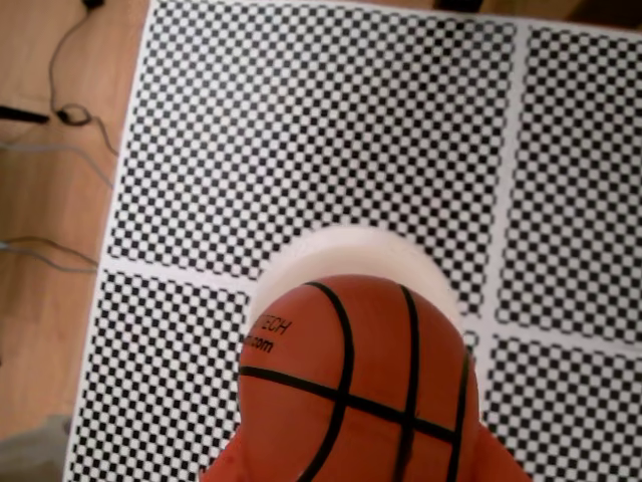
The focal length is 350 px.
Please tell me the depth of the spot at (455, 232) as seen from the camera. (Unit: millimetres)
245 mm
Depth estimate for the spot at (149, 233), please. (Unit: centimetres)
27.2 cm
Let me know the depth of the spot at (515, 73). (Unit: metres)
0.247 m
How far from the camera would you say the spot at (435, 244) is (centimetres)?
24.6 cm
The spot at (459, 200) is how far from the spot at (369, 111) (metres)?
0.091 m
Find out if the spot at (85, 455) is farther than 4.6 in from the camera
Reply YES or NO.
YES
